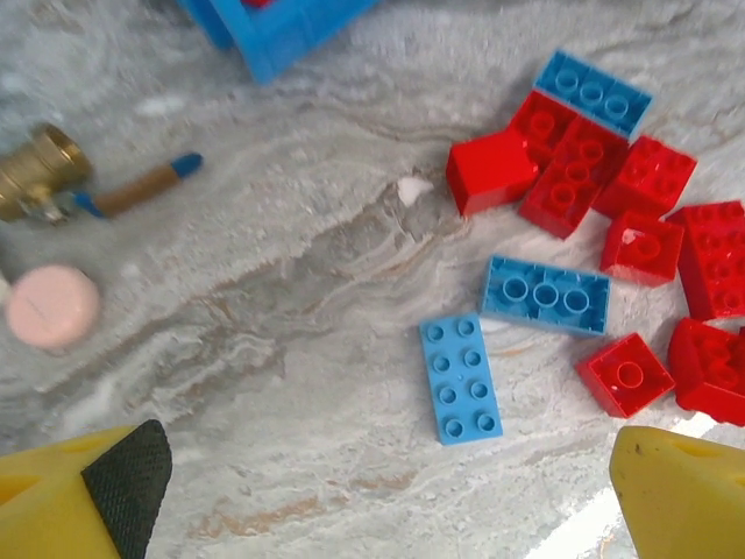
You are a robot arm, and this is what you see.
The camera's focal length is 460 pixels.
Prompt: gripper aperture needed for the blue brick @ x=537, y=296 in cm? Number only.
Response: 3.4

Prompt: Need to know how long the blue brick @ x=537, y=296 is before moving on. Give it in cm. Number only.
Response: 6.4

Prompt: How wide do my fingers need to spread to hold the pink disc @ x=52, y=308 in cm? Number only.
Response: 4.9

Prompt: From end to end, how long is the blue lego @ x=467, y=412 in cm? Number only.
Response: 6.3

Prompt: How far away does the pink disc @ x=52, y=308 sit from the point where this was shot in cm? Number only.
Response: 25.5

